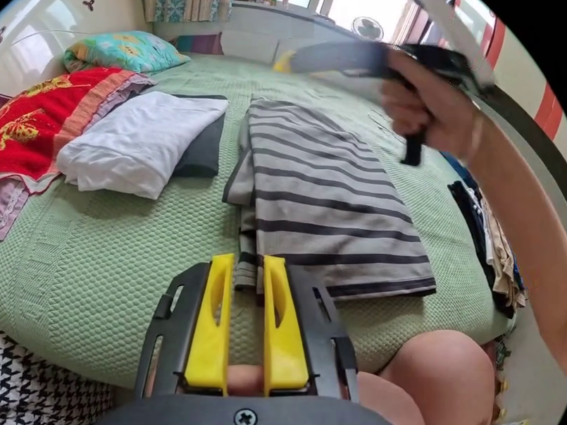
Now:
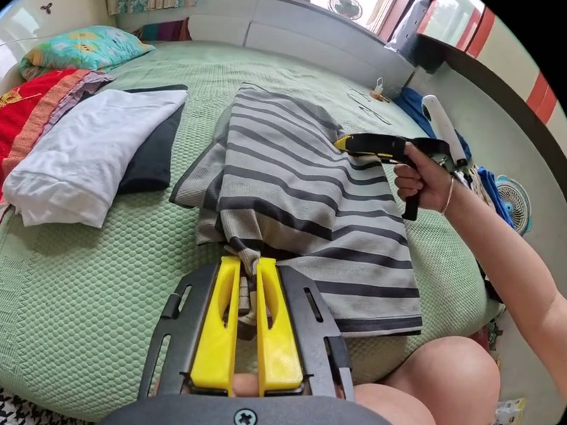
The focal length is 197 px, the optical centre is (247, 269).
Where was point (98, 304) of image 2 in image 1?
[147, 261]
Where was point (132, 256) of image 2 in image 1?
[182, 226]
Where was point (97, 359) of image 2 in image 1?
[137, 310]
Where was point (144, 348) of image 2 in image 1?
hidden
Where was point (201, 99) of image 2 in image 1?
[240, 110]
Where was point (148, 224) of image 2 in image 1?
[198, 202]
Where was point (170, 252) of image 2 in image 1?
[216, 226]
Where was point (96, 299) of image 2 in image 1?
[145, 257]
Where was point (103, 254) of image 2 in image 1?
[154, 222]
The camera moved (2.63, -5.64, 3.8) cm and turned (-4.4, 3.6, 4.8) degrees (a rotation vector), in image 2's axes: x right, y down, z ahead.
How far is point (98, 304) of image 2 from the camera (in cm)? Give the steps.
In image 1: (147, 261)
Lens distortion: too large to triangulate
Estimated depth ≈ 18.7 cm
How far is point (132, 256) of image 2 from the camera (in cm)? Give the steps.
In image 1: (182, 226)
Lens distortion: too large to triangulate
Estimated depth ≈ 21.5 cm
